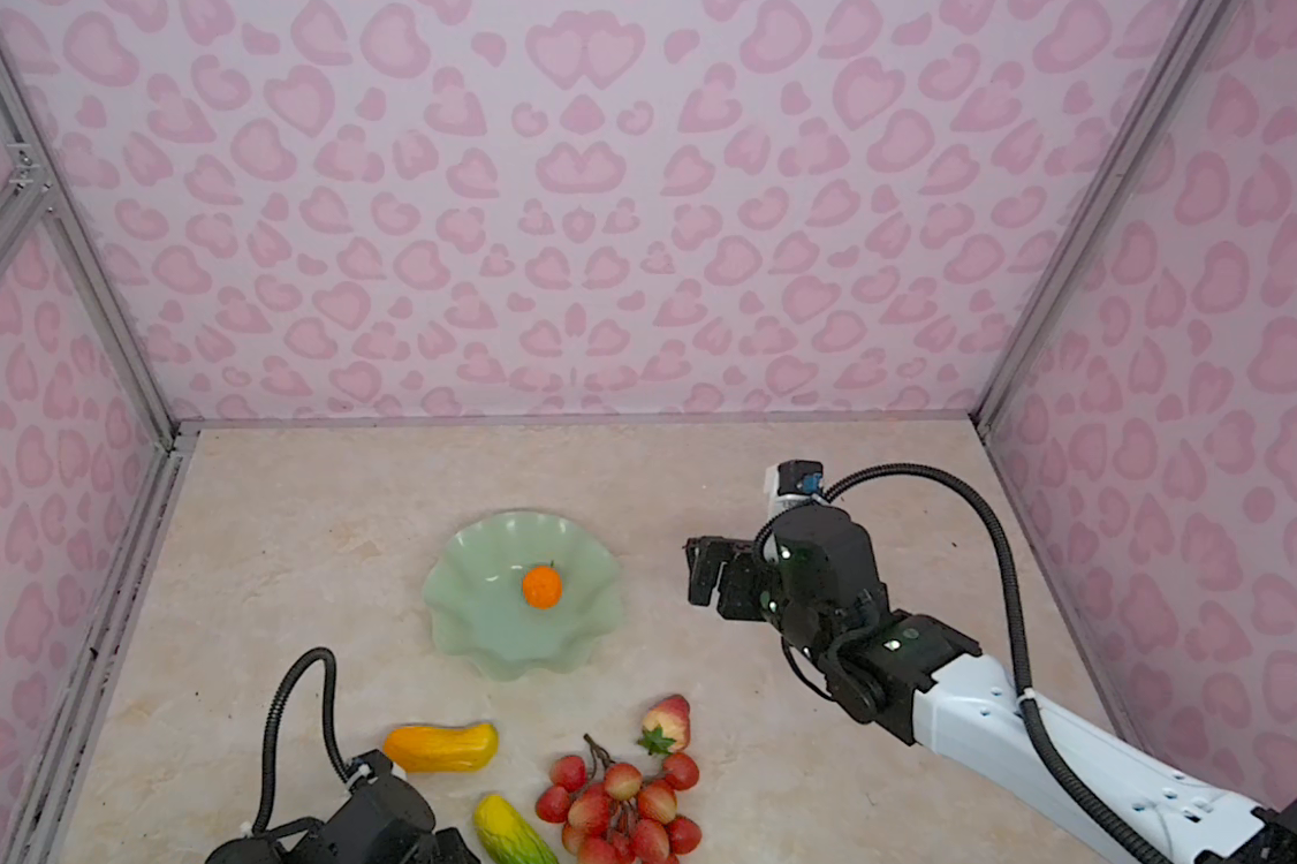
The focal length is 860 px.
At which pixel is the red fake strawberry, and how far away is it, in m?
(666, 724), 0.890 m
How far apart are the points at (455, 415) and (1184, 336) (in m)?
0.878
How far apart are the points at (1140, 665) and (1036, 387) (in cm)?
38.7
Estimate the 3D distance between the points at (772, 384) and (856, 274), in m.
0.197
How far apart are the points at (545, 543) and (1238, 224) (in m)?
0.773
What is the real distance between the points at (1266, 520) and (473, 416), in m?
0.909
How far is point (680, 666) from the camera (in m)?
0.994
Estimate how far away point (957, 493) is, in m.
0.665
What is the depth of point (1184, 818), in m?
0.451
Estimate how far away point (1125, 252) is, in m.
0.995
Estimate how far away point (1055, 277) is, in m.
1.070
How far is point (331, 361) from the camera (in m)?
1.192
